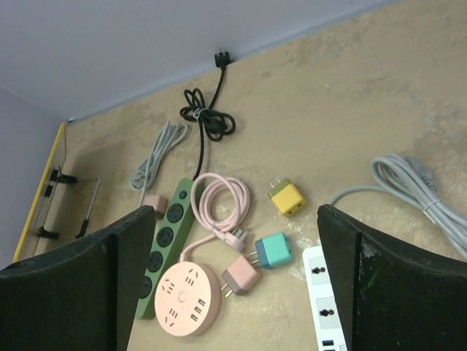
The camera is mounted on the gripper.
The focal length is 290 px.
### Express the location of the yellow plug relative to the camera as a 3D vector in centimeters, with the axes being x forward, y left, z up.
(42.8, -7.2, -2.6)

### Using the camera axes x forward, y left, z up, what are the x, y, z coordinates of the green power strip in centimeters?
(50.4, 10.4, -6.9)

